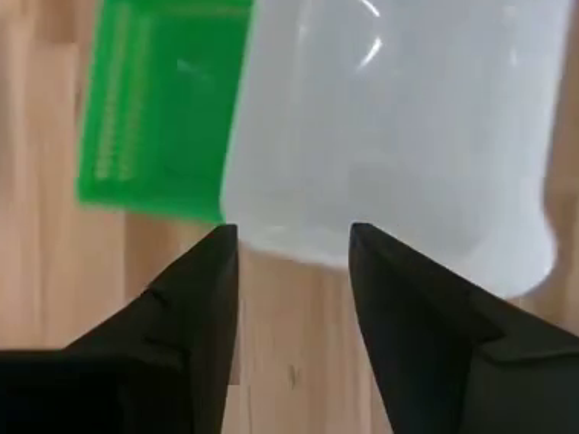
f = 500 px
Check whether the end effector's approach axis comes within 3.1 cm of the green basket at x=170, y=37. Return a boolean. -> False
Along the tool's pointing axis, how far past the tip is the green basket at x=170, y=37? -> 10.7 in or so.
